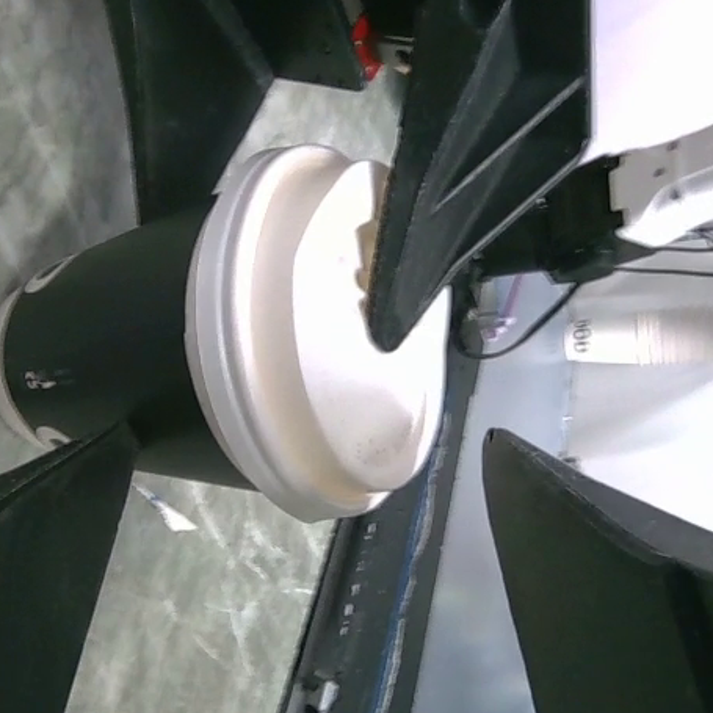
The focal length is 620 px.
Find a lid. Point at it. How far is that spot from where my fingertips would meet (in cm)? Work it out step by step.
Where the fingertips would meet: at (304, 440), depth ≈ 14.9 cm
Lid: at (322, 417), depth ≈ 12.7 cm
Forward = object depth - fingertip depth = 12.7 - 14.9 = -2.2 cm
Right of the fingertips ≈ 0.5 cm
Down from the fingertips ≈ -0.7 cm
Total distance = √(forward² + right² + down²) = √((-2.2)² + 0.5² + (-0.7)²) = 2.4 cm
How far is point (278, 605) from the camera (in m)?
0.30
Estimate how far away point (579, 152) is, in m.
0.16
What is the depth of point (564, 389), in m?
0.97
